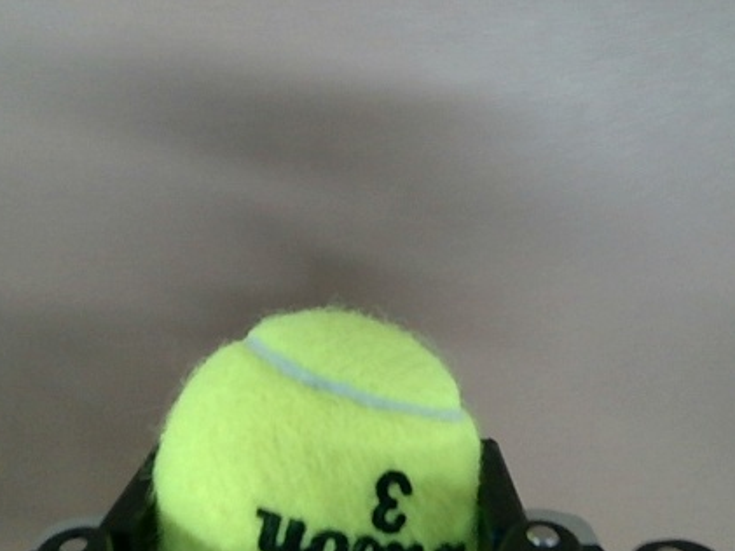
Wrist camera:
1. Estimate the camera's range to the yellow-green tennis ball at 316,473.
About 11.9 cm.
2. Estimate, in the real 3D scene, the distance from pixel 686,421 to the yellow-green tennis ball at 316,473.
About 25.4 cm.
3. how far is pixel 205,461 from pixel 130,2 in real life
About 24.2 cm.
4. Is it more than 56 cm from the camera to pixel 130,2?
No.
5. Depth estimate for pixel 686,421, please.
About 31.6 cm.
